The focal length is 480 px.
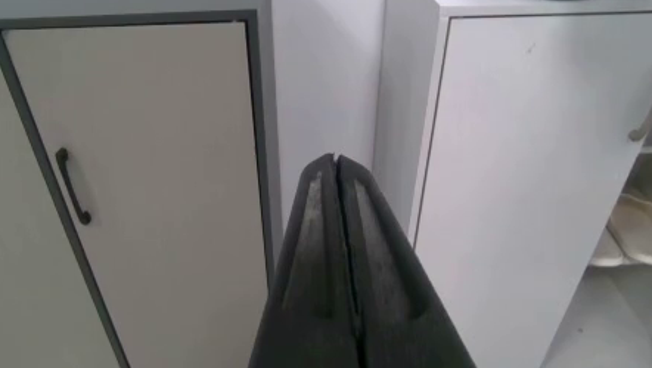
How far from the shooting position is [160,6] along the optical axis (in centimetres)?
50.0

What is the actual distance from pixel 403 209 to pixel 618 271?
0.678 metres

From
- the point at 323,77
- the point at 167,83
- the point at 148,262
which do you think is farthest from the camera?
the point at 323,77

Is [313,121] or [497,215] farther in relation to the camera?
[313,121]

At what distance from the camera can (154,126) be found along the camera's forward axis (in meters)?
0.560

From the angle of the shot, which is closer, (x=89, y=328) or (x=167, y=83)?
(x=167, y=83)

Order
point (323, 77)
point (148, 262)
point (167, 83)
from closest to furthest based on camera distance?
point (167, 83)
point (148, 262)
point (323, 77)

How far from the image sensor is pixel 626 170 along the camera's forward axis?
664mm

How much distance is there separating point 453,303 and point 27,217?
2.157 feet

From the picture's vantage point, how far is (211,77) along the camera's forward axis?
528 mm

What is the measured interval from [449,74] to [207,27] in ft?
0.889

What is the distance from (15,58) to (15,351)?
1.847 feet

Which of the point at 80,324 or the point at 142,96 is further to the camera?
the point at 80,324

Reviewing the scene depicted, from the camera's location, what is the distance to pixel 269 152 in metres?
0.615

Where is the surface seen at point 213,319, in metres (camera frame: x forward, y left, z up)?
(0.781, 0.188, -0.224)

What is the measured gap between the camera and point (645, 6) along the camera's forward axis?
0.535 meters

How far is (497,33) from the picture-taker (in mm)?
532

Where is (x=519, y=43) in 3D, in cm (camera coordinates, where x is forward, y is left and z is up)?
(54.2, -21.1, 15.3)

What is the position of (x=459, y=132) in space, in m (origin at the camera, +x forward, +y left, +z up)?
(0.603, -0.161, 0.063)

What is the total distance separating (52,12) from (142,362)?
614 mm

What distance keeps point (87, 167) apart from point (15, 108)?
0.342 feet

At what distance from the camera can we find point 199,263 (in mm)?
699

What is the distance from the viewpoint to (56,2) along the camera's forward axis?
52.2 centimetres
